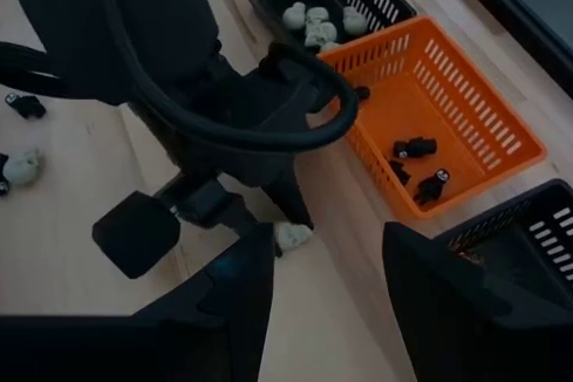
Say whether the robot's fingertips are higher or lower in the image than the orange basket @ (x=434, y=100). lower
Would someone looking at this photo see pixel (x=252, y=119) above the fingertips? yes
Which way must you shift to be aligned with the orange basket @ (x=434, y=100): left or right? right
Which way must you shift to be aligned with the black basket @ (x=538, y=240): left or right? right
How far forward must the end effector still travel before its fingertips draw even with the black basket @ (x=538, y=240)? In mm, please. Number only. 157
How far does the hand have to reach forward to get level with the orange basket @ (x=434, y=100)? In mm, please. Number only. 254
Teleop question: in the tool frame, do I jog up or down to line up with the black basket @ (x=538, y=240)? down
